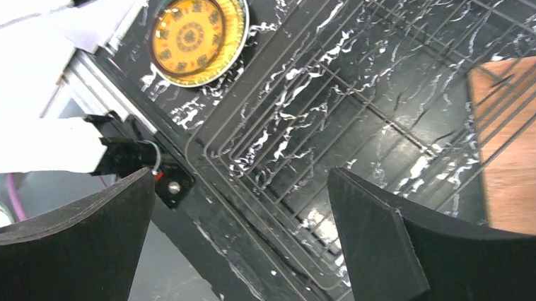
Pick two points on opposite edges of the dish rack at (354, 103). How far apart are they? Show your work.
Real span ≈ 34.3 cm
Edge pixels: (285, 21), (480, 178)
Apparent span = √((480 − 285)² + (178 − 21)²) = 250 px
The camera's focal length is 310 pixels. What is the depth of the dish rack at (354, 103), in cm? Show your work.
Distance from the camera = focal length × real span ÷ apparent span = 310 × 34.3 ÷ 250 = 42.5 cm
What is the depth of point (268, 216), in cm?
46.2
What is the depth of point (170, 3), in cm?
54.6
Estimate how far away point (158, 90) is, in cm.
57.4
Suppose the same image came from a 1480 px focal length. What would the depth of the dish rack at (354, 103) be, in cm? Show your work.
Distance from the camera = focal length × real span ÷ apparent span = 1480 × 34.3 ÷ 250 = 203.1 cm
